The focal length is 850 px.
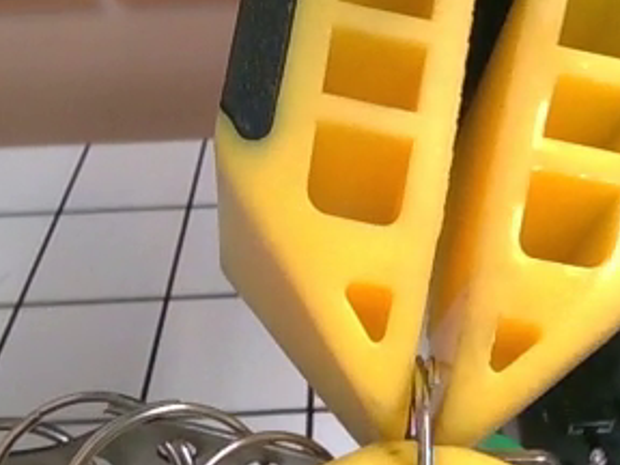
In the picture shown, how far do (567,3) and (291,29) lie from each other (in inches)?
1.34

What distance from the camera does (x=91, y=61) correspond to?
2.521 feet

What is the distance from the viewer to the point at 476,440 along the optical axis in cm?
9.3

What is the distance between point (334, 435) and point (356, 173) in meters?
0.411

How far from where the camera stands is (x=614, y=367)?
0.484 m

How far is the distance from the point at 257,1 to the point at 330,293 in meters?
0.033

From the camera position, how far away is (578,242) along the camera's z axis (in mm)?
102

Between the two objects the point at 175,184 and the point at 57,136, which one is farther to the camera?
the point at 57,136

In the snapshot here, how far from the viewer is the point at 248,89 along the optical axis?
0.306 feet

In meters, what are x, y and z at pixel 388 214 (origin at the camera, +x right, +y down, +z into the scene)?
(0.010, -0.002, 0.102)

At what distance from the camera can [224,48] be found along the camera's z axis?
75.5 centimetres

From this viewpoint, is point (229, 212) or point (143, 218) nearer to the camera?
point (229, 212)

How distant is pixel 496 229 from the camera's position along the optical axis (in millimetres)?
93

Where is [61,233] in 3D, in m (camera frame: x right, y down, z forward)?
(-0.182, 0.000, 0.657)

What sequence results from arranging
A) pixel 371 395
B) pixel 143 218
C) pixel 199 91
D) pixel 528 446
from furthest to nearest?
pixel 199 91, pixel 143 218, pixel 528 446, pixel 371 395

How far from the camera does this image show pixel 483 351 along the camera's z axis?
0.092m

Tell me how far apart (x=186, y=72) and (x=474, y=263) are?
703 mm
